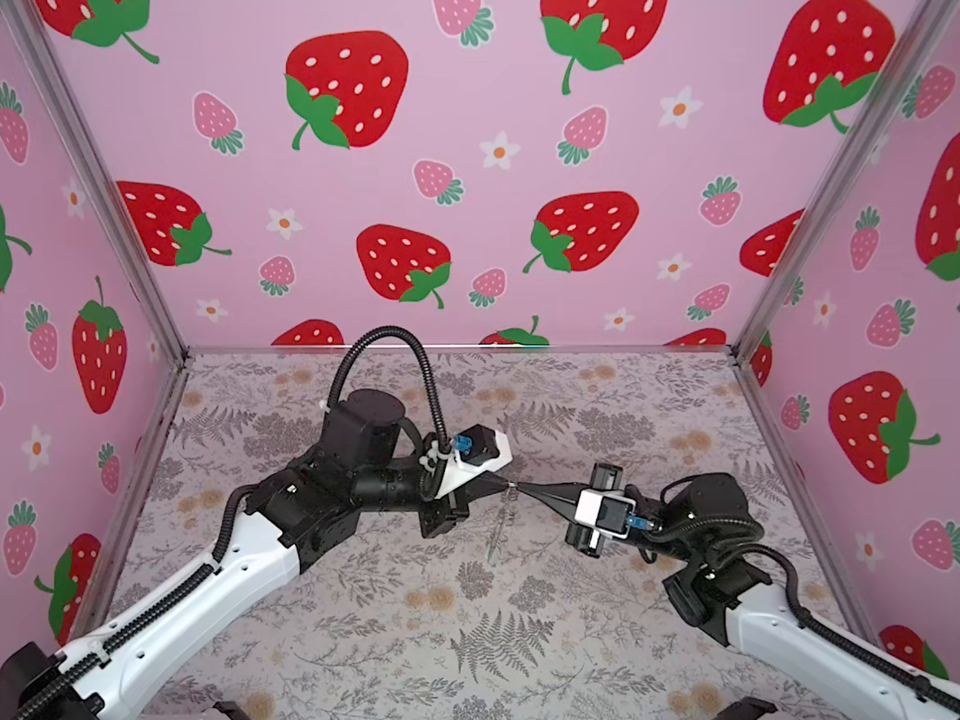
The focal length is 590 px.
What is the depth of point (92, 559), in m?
0.980
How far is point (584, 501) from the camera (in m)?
0.574
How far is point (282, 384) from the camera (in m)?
1.188
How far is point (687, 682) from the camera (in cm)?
83.0
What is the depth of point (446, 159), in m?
0.970
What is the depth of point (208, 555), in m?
0.487
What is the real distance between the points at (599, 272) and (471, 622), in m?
0.683
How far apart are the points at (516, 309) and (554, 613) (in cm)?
59.6
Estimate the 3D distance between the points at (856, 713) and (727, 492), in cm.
20.1
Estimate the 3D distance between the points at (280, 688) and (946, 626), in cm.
83.3
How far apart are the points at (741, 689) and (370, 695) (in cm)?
51.5
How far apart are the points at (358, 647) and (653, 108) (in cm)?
92.2
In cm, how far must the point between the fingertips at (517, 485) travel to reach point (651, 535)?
16.3
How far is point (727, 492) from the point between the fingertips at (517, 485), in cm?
21.4
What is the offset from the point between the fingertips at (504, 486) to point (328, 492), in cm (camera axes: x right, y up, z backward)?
-17.9, 1.2, 13.3
